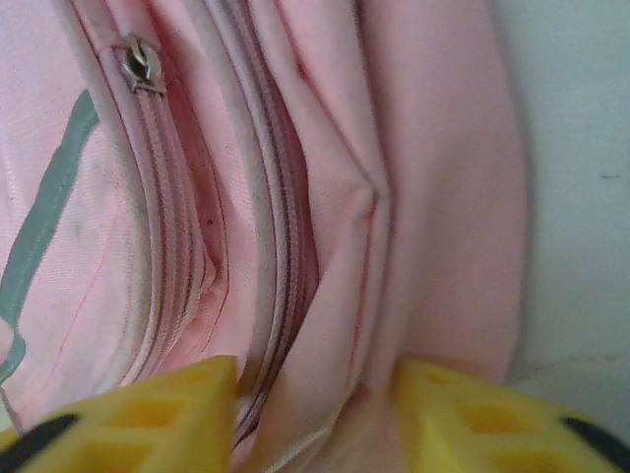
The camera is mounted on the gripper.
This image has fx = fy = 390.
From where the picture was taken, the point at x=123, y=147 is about 8 centimetres away.
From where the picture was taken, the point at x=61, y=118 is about 9 centimetres away.
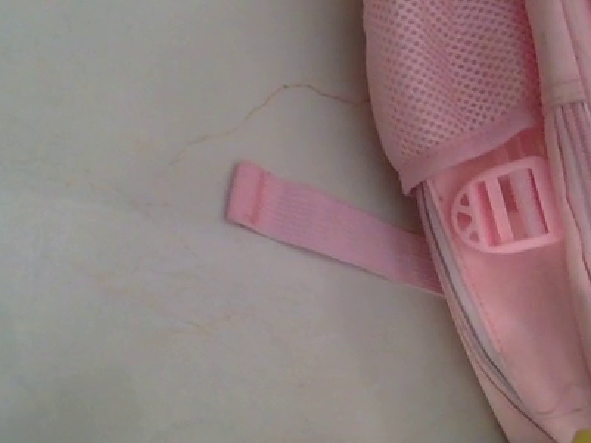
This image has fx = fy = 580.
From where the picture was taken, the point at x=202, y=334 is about 22 centimetres away.
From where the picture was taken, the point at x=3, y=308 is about 18 centimetres away.
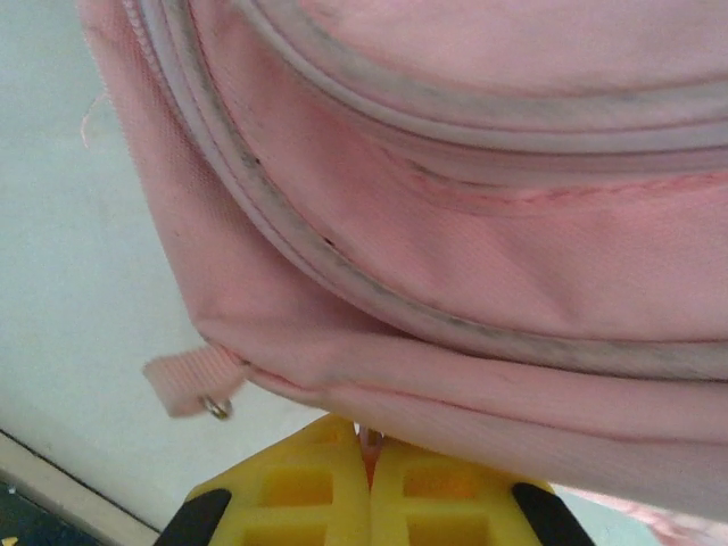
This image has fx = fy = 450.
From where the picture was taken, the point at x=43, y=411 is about 17 centimetres away.
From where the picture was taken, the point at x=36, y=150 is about 16 centimetres away.
